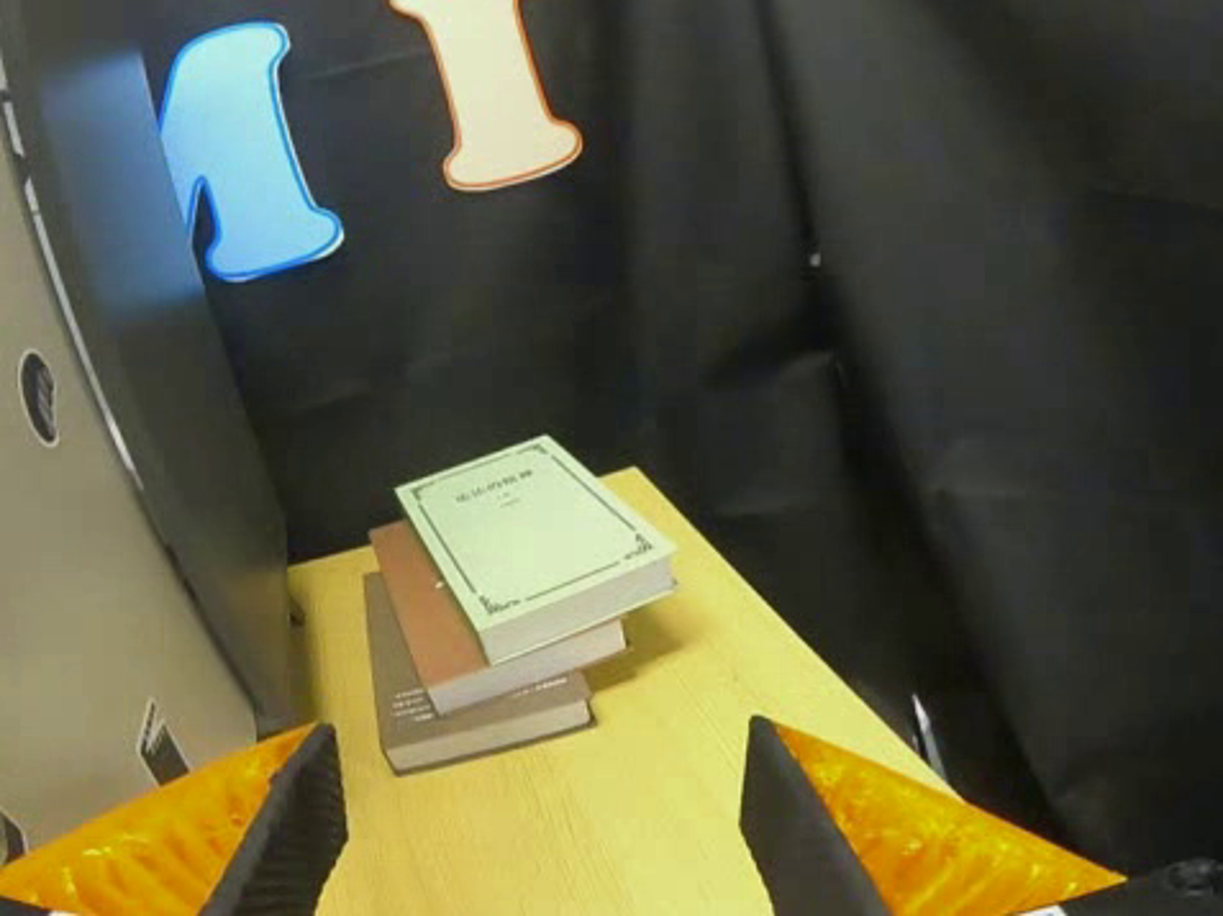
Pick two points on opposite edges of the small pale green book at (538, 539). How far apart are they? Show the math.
True size ≈ 13.3 cm
Opposite edges: (442, 577), (627, 506)
Apparent size = √((627 − 442)² + (577 − 506)²) = 198 px
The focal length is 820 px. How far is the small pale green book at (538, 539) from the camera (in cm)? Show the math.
Depth = focal length × true size / apparent size = 820 × 13.3 / 198 = 55.1 cm
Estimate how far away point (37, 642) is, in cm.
20.6
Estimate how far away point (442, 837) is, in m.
0.424
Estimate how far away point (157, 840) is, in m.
0.093
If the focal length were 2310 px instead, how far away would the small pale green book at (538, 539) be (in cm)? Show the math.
Depth = focal length × true size / apparent size = 2310 × 13.3 / 198 = 155.2 cm
